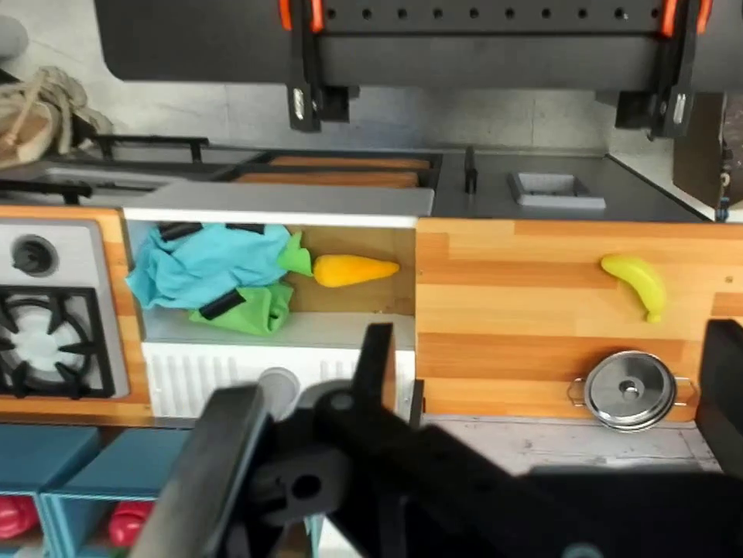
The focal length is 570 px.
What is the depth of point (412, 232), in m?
0.733
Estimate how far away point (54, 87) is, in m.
1.143
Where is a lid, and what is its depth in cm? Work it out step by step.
Position in the image: (628, 382)
Edge pixels: (600, 421), (660, 361)
Apparent size = √((660 - 600)² + (421 - 361)²) = 85 px
Actual size ≈ 10.0 cm
Depth = focal length × actual size / apparent size = 570 × 10.0 / 85 = 67.1 cm
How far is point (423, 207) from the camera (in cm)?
69.3
